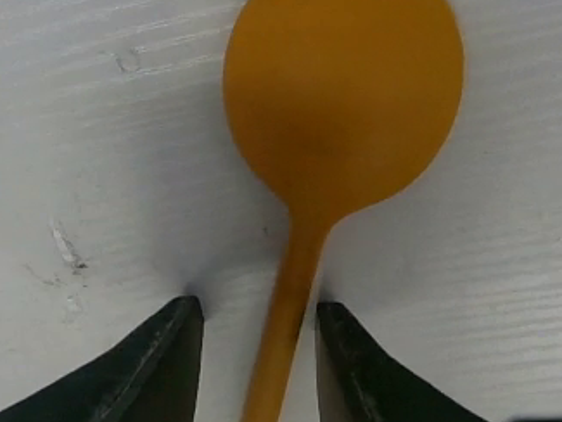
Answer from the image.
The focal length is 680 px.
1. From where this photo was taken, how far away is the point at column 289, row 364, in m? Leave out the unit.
0.153
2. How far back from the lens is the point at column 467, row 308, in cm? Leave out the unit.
14.6
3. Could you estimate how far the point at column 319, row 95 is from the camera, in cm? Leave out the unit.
11.8
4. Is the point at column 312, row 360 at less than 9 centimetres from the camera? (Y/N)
N.
